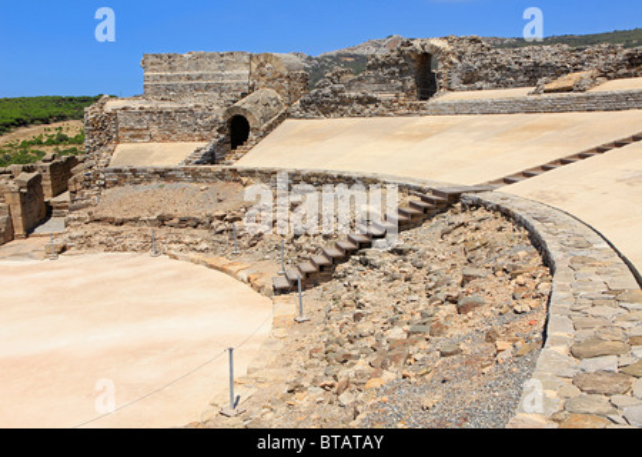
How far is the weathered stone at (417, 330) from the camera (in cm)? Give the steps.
Opposite edges: (408, 330), (430, 329)
Real span ≈ 22.2 cm
Apparent span = √((430 - 408)² + (330 - 329)²) = 22 px
Focal length ≈ 590 px
Distance = focal length × real span / apparent span = 590 × 22.2 / 22 = 595.4 cm
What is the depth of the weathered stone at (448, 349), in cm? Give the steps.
Opposite edges: (439, 353), (461, 348)
Real span ≈ 19.3 cm
Apparent span = √((461 - 439)² + (353 - 348)²) = 23 px
Distance = focal length × real span / apparent span = 590 × 19.3 / 23 = 495.1 cm
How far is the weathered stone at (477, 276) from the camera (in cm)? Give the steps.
Opposite edges: (460, 282), (490, 271)
Real span ≈ 36.9 cm
Apparent span = √((490 - 460)² + (282 - 271)²) = 32 px
Distance = focal length × real span / apparent span = 590 × 36.9 / 32 = 680.3 cm
